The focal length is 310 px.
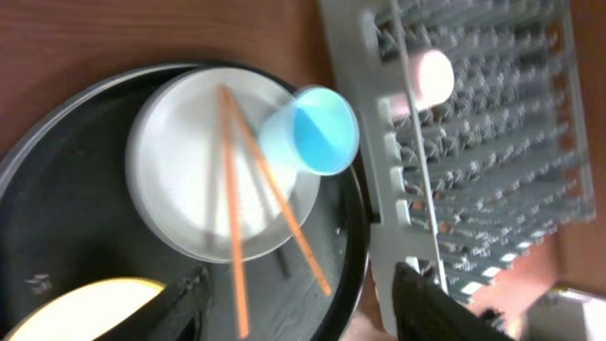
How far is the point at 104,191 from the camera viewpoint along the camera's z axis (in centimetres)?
25.6

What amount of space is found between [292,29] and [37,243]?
32.1cm

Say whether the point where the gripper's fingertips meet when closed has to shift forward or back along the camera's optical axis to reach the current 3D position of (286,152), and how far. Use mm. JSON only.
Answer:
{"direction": "forward", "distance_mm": 171}

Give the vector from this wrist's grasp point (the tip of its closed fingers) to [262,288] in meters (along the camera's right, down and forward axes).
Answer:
(-0.043, 0.092, 0.233)

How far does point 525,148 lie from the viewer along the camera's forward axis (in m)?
0.603

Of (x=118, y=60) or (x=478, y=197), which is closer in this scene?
(x=118, y=60)

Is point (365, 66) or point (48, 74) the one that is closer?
point (48, 74)

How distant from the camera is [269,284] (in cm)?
33.3

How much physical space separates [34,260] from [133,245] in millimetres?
66

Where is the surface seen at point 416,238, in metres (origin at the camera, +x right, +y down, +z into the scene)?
(0.131, 0.077, 0.356)

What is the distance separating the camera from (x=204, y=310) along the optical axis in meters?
0.089

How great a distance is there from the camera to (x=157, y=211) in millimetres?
265

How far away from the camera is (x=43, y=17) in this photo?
0.791 feet

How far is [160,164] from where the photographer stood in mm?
277

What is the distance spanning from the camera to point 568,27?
562 mm

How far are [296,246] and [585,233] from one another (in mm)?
745

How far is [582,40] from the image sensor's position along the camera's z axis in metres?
0.598

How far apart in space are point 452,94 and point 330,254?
1.101 ft

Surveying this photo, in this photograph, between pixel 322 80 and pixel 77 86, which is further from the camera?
pixel 322 80

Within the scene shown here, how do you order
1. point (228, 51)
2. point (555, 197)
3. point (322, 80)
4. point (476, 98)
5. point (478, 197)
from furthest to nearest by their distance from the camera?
point (555, 197), point (476, 98), point (478, 197), point (322, 80), point (228, 51)

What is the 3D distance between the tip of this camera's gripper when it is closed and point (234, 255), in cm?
20.9

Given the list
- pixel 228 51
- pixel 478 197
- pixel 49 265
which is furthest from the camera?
pixel 478 197

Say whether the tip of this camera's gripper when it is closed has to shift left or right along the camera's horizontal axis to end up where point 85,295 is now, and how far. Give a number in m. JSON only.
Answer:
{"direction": "left", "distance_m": 0.152}

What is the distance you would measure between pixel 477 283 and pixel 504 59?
439 mm

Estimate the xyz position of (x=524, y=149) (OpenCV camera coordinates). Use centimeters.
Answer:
(43.9, -4.4, 60.7)

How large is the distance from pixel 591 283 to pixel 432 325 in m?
0.937

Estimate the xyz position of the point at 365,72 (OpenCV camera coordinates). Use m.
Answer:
(0.073, -0.115, 0.357)
